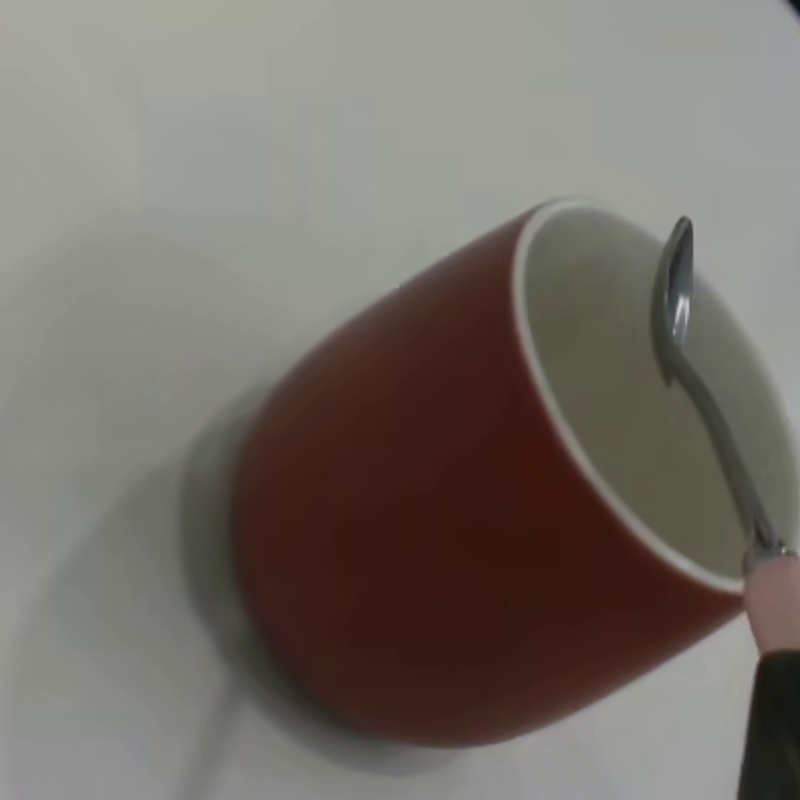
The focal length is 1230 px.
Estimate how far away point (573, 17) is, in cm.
50.3
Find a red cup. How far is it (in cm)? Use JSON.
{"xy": [486, 528], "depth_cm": 21.1}
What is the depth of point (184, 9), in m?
0.34
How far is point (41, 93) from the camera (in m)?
0.29
